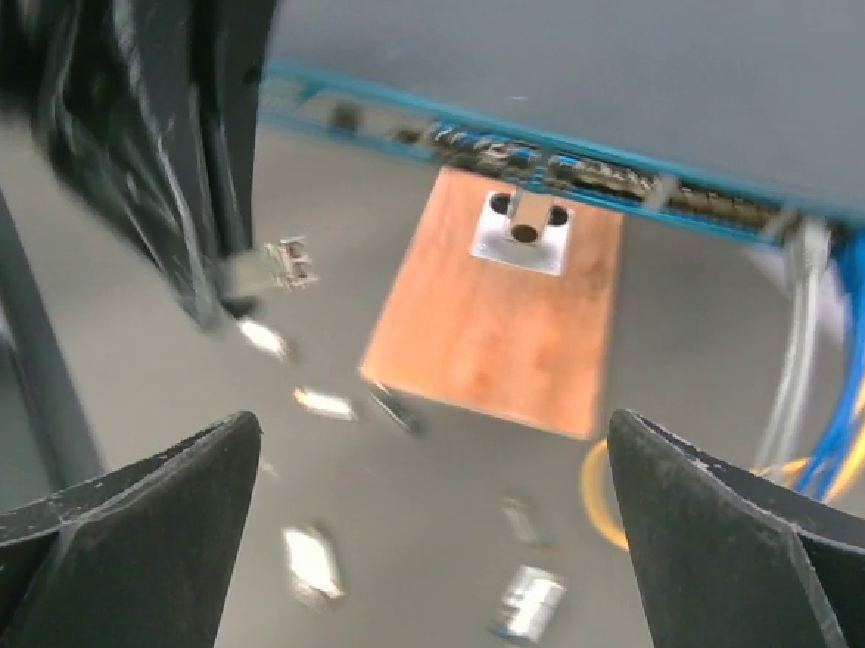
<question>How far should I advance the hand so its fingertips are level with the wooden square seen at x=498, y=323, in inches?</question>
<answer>12.3 inches</answer>
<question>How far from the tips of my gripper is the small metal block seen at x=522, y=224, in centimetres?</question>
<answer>44.4 centimetres</answer>
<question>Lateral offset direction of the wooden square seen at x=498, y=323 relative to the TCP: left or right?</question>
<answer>Right</answer>
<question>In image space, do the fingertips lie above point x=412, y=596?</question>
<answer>Yes</answer>
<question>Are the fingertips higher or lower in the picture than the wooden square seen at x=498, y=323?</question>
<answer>Lower</answer>
